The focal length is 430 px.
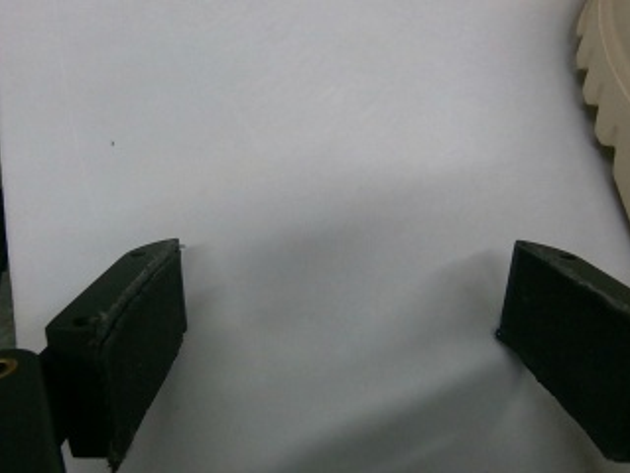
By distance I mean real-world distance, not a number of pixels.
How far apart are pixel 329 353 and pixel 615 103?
110mm

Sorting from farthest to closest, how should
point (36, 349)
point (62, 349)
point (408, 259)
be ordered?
1. point (408, 259)
2. point (36, 349)
3. point (62, 349)

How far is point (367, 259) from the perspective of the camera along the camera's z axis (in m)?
0.11

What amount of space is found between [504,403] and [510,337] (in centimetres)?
1.6

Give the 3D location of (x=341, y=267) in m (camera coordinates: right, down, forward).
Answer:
(0.007, 0.008, 0.113)

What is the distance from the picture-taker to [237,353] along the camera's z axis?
0.10 m

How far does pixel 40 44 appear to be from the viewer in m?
0.15

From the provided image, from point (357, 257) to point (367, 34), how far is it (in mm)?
88

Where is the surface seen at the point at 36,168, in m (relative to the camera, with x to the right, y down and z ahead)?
(-0.084, -0.020, 0.126)

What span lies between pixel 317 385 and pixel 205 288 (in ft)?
0.12

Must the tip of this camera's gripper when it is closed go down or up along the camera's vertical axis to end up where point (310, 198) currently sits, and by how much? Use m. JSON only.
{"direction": "up", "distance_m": 0.019}

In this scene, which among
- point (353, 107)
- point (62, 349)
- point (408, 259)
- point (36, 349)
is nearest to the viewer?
point (62, 349)

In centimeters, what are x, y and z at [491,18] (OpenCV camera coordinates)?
(6.5, -8.0, 15.8)

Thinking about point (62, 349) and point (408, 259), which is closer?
point (62, 349)

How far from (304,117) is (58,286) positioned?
8.5cm

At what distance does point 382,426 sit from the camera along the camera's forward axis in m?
0.10

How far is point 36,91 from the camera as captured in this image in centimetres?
14.0

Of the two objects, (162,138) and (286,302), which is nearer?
(286,302)

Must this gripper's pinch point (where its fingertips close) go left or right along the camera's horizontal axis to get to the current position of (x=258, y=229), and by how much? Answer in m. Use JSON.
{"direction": "left", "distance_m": 0.023}

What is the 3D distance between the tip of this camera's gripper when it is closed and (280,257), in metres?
0.02

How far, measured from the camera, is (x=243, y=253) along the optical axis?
115 mm

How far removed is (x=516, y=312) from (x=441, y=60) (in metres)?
0.10

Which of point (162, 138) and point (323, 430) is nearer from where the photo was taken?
point (323, 430)

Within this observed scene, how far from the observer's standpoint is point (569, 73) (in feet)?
0.48

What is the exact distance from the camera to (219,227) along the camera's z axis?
118 millimetres

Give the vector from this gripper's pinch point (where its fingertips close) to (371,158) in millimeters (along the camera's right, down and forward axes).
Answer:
(9, -31, 15)

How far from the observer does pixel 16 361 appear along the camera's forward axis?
60 millimetres
